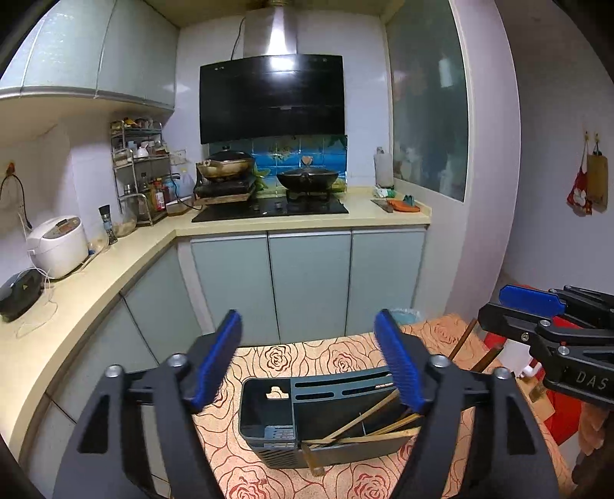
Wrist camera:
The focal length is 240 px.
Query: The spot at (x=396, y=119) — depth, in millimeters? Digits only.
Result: 1219
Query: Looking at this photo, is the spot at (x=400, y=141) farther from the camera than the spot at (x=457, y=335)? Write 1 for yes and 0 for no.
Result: 1
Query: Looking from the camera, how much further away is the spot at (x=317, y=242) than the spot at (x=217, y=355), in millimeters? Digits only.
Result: 946
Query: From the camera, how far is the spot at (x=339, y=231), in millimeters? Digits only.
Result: 1013
